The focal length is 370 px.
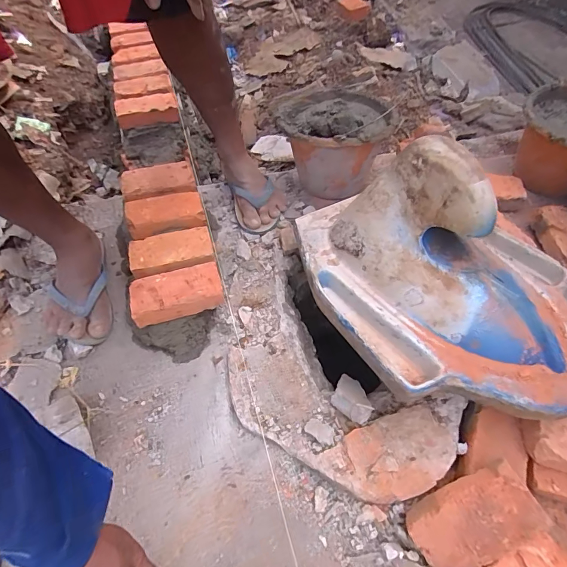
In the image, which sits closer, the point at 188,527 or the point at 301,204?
the point at 188,527

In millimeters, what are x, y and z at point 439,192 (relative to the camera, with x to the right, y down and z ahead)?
(216, -126, 516)

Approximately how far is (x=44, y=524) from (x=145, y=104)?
1011 millimetres

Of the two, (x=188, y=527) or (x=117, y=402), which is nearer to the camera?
(x=188, y=527)

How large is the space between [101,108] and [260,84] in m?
0.583

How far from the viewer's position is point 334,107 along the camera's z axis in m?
0.887

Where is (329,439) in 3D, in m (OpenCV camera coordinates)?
(0.069, 0.234, 0.558)

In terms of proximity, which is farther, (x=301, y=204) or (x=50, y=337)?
(x=301, y=204)

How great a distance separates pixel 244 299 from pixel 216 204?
297mm

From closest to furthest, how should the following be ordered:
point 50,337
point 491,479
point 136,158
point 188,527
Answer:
point 491,479
point 188,527
point 50,337
point 136,158

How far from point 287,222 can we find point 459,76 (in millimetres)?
989

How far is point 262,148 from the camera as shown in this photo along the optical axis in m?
1.194

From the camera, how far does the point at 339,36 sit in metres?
1.511

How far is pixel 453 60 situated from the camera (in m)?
1.465

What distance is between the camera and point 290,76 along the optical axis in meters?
1.343

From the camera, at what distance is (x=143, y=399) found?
2.064ft

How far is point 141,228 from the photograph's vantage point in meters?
0.759

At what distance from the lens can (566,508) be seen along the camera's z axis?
1.760ft

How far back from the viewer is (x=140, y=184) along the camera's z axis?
817mm

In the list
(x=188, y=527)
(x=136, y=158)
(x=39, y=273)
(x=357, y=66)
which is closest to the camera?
(x=188, y=527)

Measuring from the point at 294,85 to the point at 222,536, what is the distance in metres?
1.329

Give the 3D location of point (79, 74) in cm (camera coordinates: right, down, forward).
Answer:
(-72.3, -74.0, 131.7)

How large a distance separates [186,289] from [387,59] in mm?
1250
